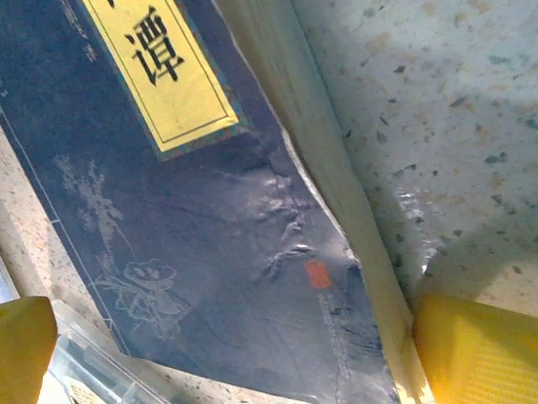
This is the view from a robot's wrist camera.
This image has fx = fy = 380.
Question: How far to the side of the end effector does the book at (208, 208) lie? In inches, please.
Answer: Centering the tool tip on the book at (208, 208) calls for a sideways translation of 0.3 inches to the left.

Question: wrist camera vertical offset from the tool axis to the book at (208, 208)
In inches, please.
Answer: Relative to where the jaws point in the wrist view, the book at (208, 208) is 0.7 inches up.

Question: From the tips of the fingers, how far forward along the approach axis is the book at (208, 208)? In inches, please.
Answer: Measured along the approach axis, the fingertips are short of the book at (208, 208) by 0.8 inches.

